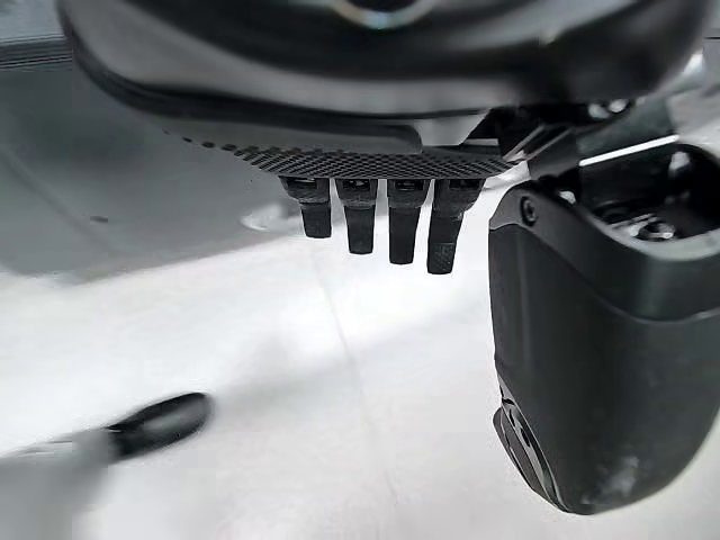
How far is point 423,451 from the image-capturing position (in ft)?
1.81

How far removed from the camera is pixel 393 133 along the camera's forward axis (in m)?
0.06

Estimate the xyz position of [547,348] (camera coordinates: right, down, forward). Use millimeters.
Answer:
(38, 15, 78)

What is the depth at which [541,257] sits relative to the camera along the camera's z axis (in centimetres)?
7.2

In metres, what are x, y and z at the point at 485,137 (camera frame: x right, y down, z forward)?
(0.023, -0.031, 0.074)

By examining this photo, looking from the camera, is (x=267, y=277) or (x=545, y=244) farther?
(x=267, y=277)

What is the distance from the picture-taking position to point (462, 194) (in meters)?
0.12

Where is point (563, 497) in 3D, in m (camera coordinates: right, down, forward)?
(0.059, 0.069, 0.110)

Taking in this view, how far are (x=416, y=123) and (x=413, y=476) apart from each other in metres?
0.59

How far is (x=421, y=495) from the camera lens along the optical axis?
535 mm

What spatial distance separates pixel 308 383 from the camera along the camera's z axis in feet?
1.76

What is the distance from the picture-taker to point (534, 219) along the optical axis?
72 mm

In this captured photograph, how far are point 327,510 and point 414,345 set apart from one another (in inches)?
10.94

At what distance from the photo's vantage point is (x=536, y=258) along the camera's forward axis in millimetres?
74

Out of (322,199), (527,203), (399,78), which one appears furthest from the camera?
(322,199)

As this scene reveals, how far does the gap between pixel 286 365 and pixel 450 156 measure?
20.00 inches

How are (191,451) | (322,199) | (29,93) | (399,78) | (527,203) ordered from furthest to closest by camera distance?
(191,451), (29,93), (322,199), (527,203), (399,78)

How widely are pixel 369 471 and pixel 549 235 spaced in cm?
55.2

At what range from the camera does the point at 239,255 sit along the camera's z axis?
1.820ft

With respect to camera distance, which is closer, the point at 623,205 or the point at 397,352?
the point at 623,205

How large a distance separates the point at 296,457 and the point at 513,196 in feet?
1.76

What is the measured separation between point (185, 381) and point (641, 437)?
1.835 feet
